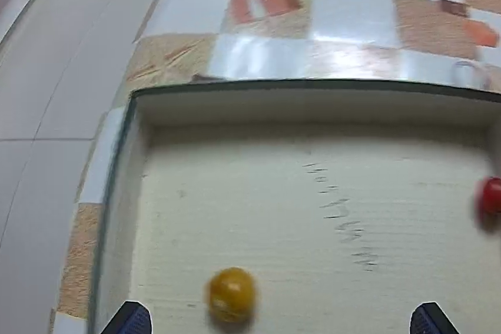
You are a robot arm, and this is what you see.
Shifting the yellow cherry tomato located at <232, 291> which way, left or right in the camera view, would widen the horizontal gap between it and the red cherry tomato located at <497, 198>? Format: JSON
Answer: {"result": "left"}
Cropping away the upper part of the picture bit by bit, which of the red cherry tomato located at <497, 198> or the yellow cherry tomato located at <232, 291> is the last to remain? Format: JSON
Answer: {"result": "the yellow cherry tomato"}
Which way, right or left, would the red cherry tomato located at <497, 198> travel in the picture if someone kicked it straight at the yellow cherry tomato located at <232, 291>? Format: JSON
Answer: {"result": "left"}
